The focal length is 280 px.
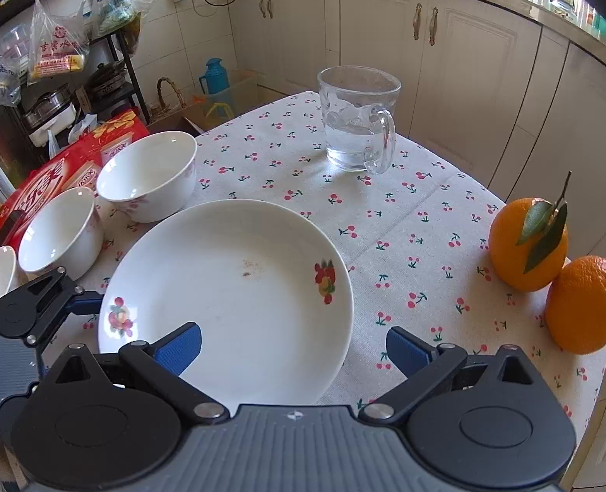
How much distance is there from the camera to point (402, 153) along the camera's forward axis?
32.2cm

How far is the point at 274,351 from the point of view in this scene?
0.189 meters

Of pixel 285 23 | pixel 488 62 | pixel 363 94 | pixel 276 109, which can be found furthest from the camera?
pixel 285 23

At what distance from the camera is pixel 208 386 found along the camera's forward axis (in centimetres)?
17.3

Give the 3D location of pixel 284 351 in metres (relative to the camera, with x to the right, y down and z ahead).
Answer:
(-0.013, 0.073, 0.189)

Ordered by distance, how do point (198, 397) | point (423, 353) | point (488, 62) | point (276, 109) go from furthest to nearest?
point (488, 62), point (276, 109), point (423, 353), point (198, 397)

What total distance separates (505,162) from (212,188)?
0.941m

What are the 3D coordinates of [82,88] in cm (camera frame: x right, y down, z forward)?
(-97.8, -73.0, 86.1)

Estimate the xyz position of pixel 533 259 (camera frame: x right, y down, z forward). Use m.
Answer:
(0.171, 0.007, 0.163)

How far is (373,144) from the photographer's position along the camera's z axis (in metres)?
0.266

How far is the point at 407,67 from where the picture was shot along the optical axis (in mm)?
848

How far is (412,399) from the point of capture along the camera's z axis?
5.9 centimetres

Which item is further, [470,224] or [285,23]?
[285,23]

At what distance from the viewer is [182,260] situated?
227mm

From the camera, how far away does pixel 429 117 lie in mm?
915

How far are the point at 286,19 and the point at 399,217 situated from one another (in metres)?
1.340

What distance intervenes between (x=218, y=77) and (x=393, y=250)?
1.532 metres

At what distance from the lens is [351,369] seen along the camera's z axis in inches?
7.09

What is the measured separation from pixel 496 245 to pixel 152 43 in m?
1.743

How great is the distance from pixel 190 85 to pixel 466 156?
1.514 m

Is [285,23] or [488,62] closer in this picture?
[488,62]

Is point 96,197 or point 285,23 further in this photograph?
point 285,23

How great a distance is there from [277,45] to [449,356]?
5.220 ft
